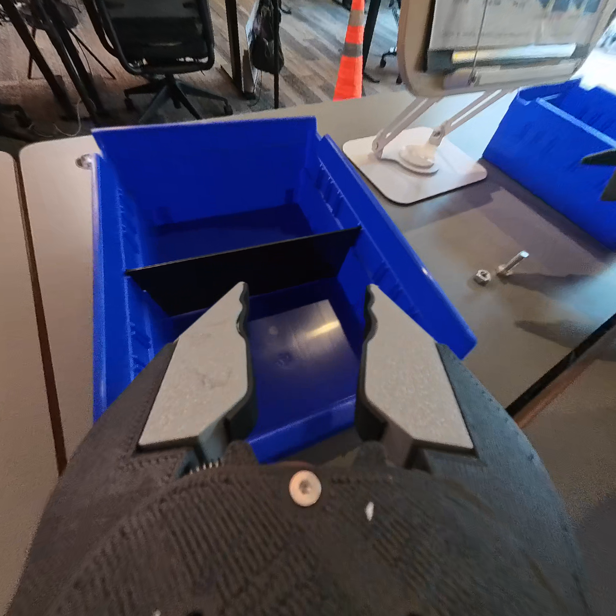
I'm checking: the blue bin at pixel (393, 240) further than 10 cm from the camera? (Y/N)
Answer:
Y
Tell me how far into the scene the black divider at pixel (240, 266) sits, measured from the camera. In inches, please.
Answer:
About 8.9 in from the camera.
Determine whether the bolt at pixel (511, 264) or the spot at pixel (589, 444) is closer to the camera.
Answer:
the spot at pixel (589, 444)
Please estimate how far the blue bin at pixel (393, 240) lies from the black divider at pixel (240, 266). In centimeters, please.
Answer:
Just about 13.2 cm.
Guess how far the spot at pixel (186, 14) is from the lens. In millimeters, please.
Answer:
About 1283 mm from the camera.
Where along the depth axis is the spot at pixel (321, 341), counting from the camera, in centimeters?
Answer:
26.2 cm, roughly.
